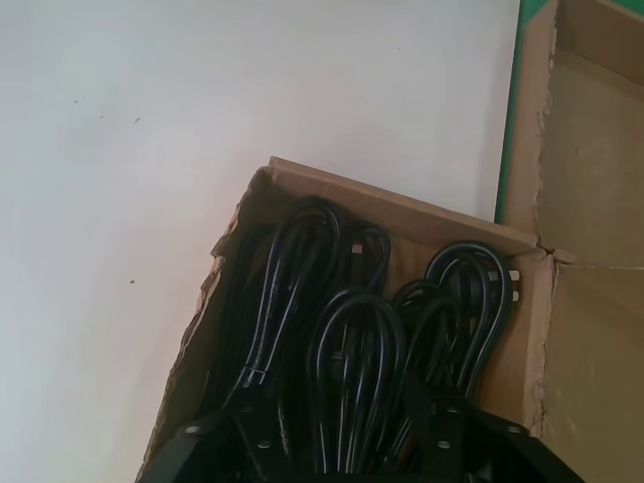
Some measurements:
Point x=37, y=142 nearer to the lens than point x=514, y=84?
Yes.

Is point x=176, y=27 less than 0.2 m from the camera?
No.

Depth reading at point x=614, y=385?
0.274 m.

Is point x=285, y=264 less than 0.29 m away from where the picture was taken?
Yes.

